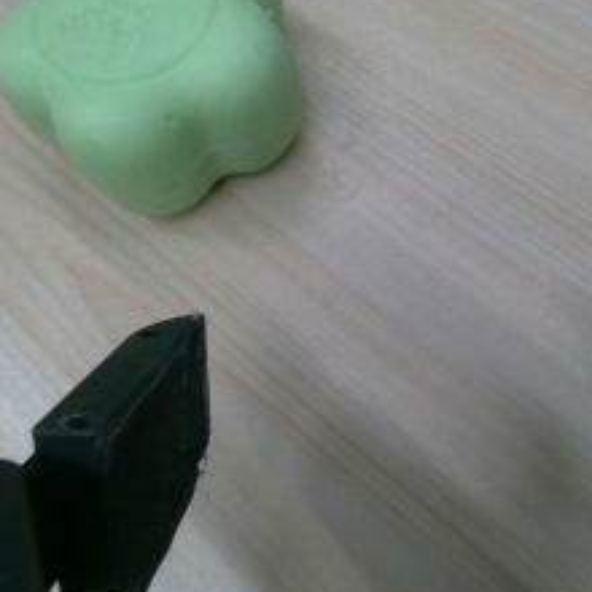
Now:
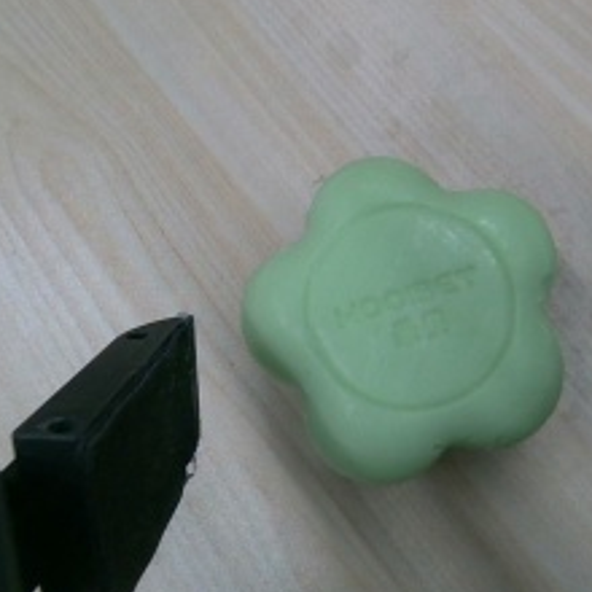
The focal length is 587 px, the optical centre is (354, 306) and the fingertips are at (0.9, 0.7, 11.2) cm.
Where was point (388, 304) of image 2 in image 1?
[106, 9]
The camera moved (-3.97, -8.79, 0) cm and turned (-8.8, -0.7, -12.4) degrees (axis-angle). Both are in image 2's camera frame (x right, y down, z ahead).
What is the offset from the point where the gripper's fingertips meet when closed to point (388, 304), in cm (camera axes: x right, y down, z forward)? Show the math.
Match in image 1: (106, 9)
Lens distortion: small
Corrected for the turn = (106, 9) rotated by (8.8, 0.7, 12.4) degrees = (176, -165)
Shift in y = -165 - 304 = -469 px
Pixels from centre = -165 - 306 = -471 px
Depth = (focal length * move down - pixels from centre * move ahead) / shift = (587 * (-8.79) - (-471) * 0) / (-469) = (-5159.73 - 0) / (-469) = -5159.73 / (-469) = 11.0 cm
Right of the camera = (x - centre x) * depth / focal length = (388 - 354) * 11.0 / 587 = 0.6 cm
Down from the camera = (y - centre y) * depth / focal length = (304 - 306) * 11.0 / 587 = 0.0 cm
From the fingertips = (right, down, depth) - fingertips = (0.6, 0.0, 11.0) - (0.9, 0.7, 11.2) = (-0.3, -0.7, -0.2) cm
Between the fingers? yes
